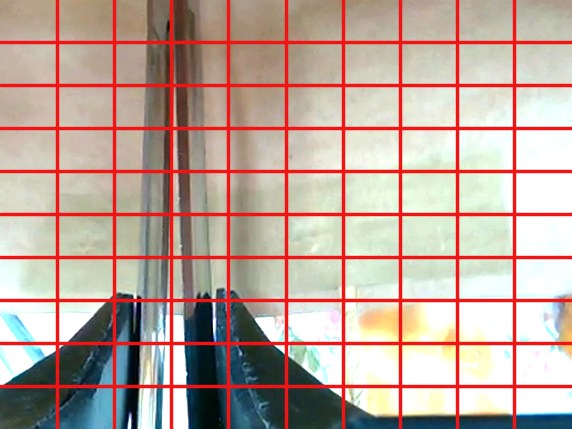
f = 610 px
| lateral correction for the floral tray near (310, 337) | right |
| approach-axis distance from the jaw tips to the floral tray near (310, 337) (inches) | 2.7 |
